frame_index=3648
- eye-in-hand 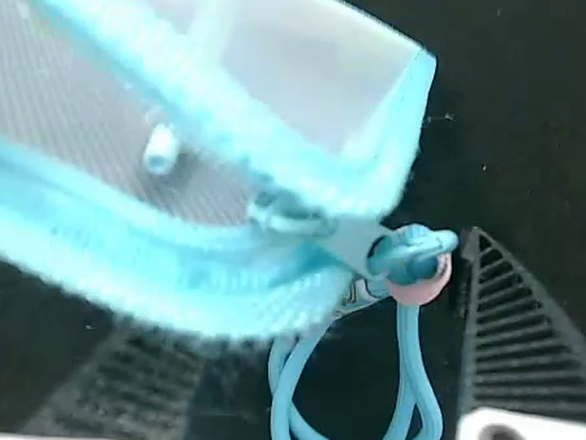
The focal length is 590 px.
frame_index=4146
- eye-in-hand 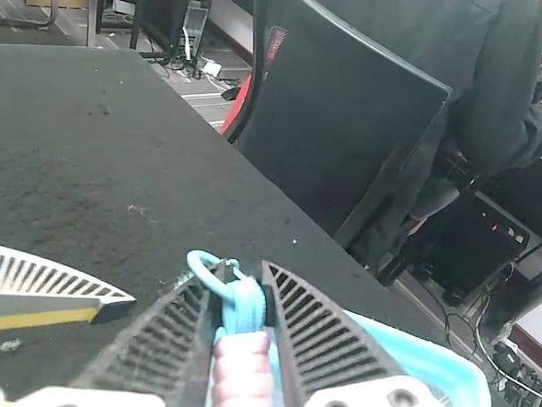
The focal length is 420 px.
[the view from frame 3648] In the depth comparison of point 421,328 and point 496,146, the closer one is point 421,328.
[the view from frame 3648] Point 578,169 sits 24.9cm from the camera.
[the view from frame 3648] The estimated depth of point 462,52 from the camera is 27.3cm.
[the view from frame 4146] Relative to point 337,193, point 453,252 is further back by 78.5cm.
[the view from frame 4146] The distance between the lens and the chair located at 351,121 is 73.9cm.
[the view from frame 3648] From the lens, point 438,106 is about 25.7cm away.
